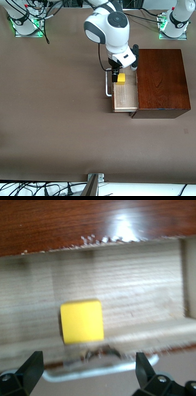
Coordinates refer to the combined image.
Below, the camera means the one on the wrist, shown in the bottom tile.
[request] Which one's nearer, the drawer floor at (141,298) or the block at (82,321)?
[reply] It looks like the block is nearer.
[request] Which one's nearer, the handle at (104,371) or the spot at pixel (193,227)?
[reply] It looks like the spot at pixel (193,227) is nearer.
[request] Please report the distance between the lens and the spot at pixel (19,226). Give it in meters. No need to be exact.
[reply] About 0.14 m from the camera.
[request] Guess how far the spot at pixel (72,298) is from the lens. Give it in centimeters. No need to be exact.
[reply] It's roughly 24 cm from the lens.
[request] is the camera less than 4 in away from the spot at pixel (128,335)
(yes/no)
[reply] no
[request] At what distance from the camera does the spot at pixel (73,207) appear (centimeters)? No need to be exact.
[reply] It's about 15 cm away.
